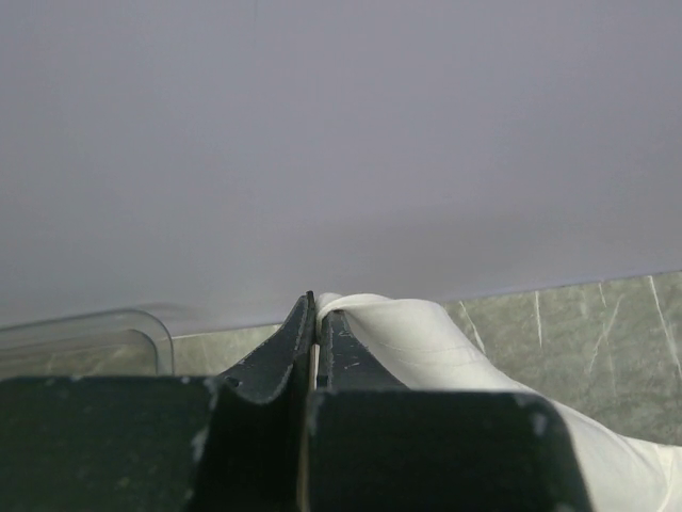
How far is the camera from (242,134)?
229 mm

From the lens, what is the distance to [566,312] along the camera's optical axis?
0.461 m

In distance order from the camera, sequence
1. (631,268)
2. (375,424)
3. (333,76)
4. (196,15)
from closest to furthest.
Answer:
1. (375,424)
2. (196,15)
3. (333,76)
4. (631,268)

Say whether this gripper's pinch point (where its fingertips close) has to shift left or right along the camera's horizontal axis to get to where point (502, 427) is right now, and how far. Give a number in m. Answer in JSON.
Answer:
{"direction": "right", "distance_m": 0.018}

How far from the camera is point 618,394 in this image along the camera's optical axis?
0.419 metres

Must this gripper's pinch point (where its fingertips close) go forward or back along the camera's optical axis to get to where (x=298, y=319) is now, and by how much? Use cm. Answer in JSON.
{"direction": "back", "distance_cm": 3.0}

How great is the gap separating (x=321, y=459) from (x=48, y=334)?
38.1cm

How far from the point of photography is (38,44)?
17.2 cm

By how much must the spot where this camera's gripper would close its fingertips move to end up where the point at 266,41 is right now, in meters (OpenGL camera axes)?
(-0.027, 0.115, -0.036)

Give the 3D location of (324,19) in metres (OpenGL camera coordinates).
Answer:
(-0.007, 0.105, -0.182)

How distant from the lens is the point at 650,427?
404 mm

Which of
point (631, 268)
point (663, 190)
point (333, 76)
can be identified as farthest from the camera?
point (631, 268)

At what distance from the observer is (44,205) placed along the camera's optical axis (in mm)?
251

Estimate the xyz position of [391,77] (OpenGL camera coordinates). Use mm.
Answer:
(27, 92, -212)

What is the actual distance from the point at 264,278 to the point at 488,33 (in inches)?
9.89

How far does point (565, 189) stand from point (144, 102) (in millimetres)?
297

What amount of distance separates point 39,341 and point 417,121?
33.4 centimetres

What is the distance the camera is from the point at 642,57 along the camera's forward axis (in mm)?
226

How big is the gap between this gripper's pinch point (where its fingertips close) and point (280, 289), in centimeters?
24.3

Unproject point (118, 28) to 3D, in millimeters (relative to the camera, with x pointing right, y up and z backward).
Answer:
(-92, 96, -172)

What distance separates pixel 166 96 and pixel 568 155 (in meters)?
0.258

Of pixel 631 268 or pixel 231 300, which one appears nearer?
pixel 231 300

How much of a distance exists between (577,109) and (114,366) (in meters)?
0.436

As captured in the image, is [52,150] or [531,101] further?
[531,101]

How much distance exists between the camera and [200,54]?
0.186m

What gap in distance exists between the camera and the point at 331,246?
34.0 cm

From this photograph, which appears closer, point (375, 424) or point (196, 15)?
point (375, 424)
